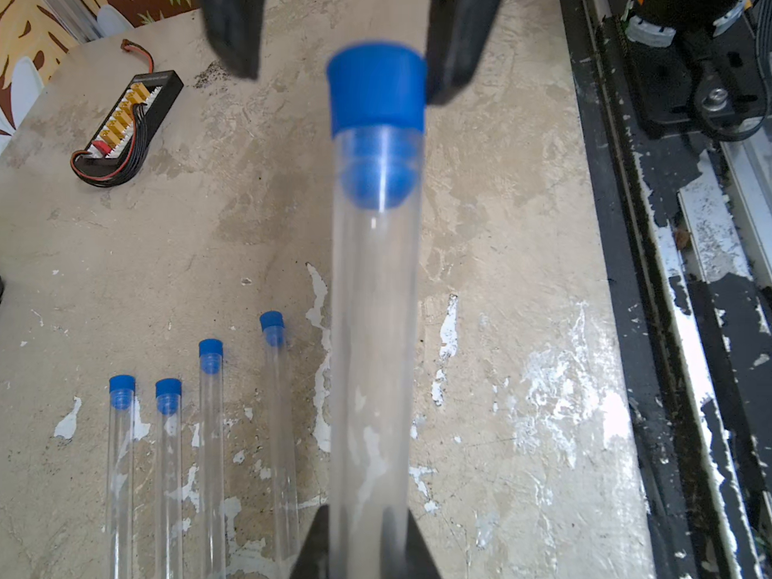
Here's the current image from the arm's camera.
Q1. which is deeper the bare tube at 277,368 or the blue stopper at 377,73
A1. My answer is the bare tube.

Q2. How wide is the blue stopper at 377,73, so I know how far to open the claw?
A2. 1.5 centimetres or so.

